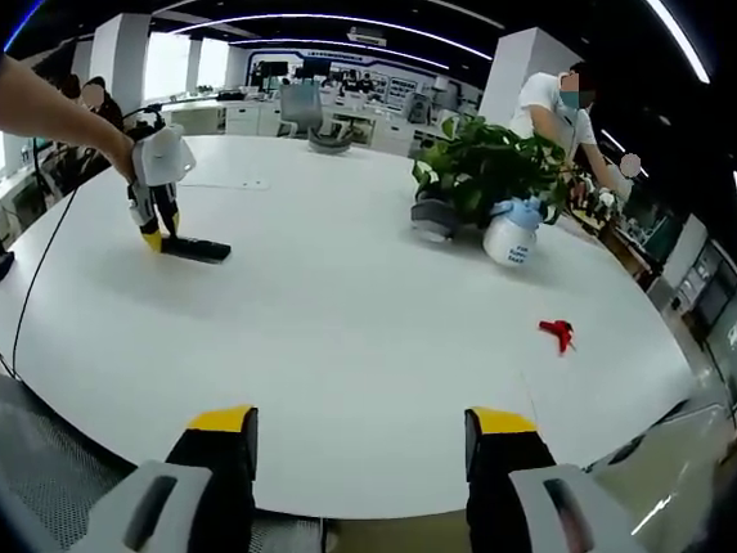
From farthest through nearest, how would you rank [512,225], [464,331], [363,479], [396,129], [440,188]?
[396,129]
[440,188]
[512,225]
[464,331]
[363,479]

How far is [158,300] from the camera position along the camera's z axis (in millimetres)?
279

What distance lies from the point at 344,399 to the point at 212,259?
11.01 inches

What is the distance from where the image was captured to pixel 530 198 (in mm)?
480

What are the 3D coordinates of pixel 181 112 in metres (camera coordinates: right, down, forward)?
(-1.987, -1.813, 2.016)

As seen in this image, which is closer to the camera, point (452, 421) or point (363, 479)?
point (363, 479)

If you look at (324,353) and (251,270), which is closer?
(324,353)

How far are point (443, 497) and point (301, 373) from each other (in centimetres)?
19.0

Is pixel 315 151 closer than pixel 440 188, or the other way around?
pixel 440 188

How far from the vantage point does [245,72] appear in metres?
3.711

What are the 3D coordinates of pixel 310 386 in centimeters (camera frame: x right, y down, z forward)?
(-5.8, 11.0, 25.2)

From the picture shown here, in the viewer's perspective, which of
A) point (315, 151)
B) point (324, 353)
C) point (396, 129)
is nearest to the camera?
point (324, 353)

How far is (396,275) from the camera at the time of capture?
0.423 metres

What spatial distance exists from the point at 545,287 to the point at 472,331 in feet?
0.986

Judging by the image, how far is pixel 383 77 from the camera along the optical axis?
426.5 cm

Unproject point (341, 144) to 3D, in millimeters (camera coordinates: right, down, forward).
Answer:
(-95, -476, 895)

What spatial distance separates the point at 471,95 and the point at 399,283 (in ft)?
19.504

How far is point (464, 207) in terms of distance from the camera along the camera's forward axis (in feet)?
1.657

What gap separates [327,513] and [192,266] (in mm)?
359

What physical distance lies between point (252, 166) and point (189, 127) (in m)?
2.565

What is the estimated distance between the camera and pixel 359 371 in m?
0.280

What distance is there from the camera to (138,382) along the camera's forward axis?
0.191m

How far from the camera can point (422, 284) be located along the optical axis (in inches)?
16.58
